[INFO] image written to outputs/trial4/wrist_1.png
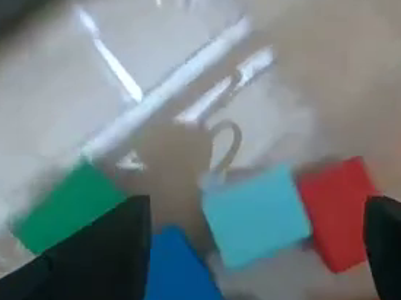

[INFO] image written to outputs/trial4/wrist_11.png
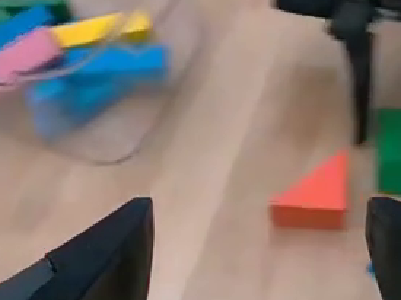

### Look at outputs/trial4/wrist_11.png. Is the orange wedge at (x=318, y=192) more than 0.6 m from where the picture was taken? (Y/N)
N

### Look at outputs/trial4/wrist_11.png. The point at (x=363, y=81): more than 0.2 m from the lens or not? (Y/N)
Y

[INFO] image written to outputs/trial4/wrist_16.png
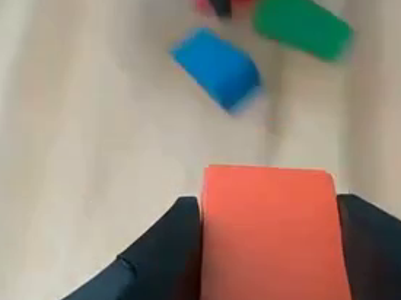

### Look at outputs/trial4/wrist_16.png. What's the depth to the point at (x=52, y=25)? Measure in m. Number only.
0.352

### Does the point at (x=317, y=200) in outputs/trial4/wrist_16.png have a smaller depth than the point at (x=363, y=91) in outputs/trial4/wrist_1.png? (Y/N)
Y

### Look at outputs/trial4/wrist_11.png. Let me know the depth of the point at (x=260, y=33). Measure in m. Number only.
0.378

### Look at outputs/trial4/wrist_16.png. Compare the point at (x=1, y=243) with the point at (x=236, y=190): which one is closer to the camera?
point at (x=236, y=190)

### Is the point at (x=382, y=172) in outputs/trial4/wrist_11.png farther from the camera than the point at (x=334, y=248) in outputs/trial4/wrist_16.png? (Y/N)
Y

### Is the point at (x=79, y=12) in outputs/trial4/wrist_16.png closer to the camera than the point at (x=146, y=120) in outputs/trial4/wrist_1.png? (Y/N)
N

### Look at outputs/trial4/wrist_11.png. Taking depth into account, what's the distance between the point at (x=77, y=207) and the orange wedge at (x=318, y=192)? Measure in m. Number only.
0.159

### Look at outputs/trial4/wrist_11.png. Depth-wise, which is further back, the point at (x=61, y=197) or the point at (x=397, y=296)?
point at (x=61, y=197)

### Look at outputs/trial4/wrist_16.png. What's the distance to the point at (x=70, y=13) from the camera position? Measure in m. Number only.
0.354

